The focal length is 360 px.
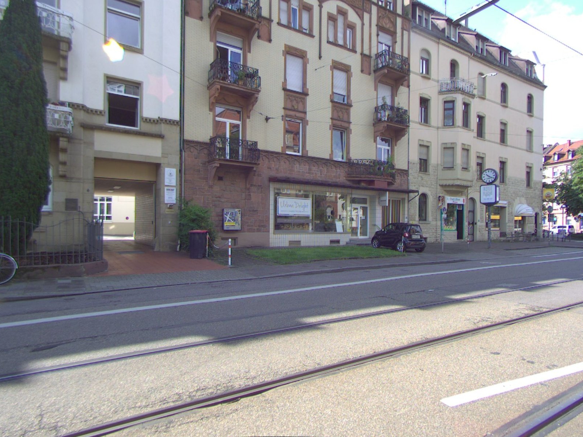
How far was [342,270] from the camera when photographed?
1199cm

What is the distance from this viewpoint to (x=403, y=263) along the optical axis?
1433 cm

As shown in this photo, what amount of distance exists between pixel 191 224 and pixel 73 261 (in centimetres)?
538

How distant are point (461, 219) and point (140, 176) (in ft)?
81.6

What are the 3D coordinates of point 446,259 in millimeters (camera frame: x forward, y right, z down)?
(16786, 7127, 1826)

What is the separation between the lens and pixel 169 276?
9678 millimetres

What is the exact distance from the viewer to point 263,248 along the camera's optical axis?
1604cm

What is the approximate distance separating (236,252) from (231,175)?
15.2ft

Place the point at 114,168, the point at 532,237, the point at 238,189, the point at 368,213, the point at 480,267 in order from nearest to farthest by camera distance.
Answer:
the point at 480,267, the point at 114,168, the point at 238,189, the point at 368,213, the point at 532,237

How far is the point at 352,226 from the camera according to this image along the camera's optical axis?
26111 mm

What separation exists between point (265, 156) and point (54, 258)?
11915 millimetres

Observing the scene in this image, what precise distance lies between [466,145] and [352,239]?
43.9 feet

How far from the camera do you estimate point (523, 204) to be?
113 ft

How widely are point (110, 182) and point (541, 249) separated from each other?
27.4 metres

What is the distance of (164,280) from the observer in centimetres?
910

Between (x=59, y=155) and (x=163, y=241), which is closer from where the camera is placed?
(x=59, y=155)

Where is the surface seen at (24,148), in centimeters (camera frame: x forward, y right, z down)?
(909, -690, -174)

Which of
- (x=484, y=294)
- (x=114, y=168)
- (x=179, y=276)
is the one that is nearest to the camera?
(x=484, y=294)

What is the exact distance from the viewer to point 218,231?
58.7 feet

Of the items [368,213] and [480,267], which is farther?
[368,213]

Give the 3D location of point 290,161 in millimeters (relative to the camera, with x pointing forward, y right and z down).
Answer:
(20391, -96, -3117)

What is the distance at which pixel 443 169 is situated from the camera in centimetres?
2780

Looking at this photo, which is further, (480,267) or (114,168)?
(114,168)
